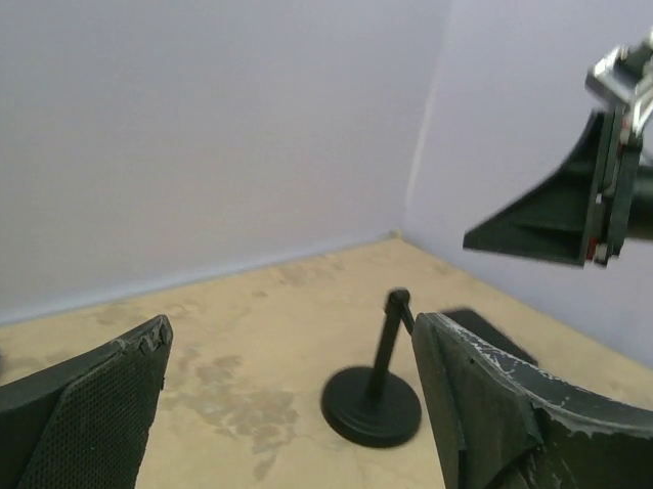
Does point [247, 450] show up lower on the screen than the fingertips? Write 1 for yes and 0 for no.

1

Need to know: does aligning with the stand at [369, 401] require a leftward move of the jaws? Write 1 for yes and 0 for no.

0

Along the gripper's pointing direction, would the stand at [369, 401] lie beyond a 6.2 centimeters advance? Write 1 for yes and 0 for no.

1

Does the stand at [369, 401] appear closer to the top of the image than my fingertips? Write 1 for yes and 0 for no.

0

